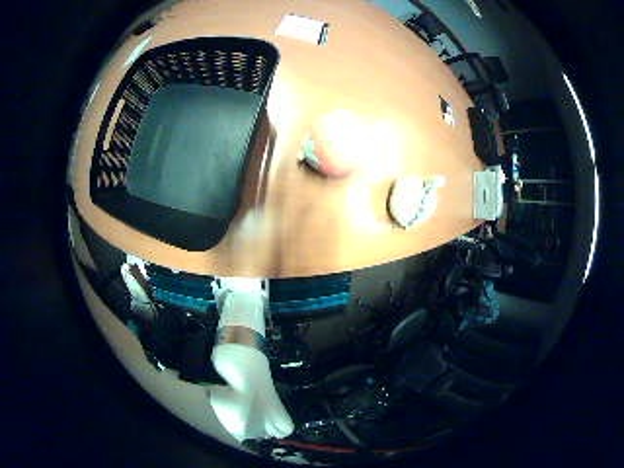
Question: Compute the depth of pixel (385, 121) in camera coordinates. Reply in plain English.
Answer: The depth is 384 millimeters.

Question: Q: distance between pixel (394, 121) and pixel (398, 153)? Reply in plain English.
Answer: About 103 millimeters apart.

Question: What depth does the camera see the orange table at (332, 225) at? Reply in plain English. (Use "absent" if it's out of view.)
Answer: Depth: 336 millimeters.

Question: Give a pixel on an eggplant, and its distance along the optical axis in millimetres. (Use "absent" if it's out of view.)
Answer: absent

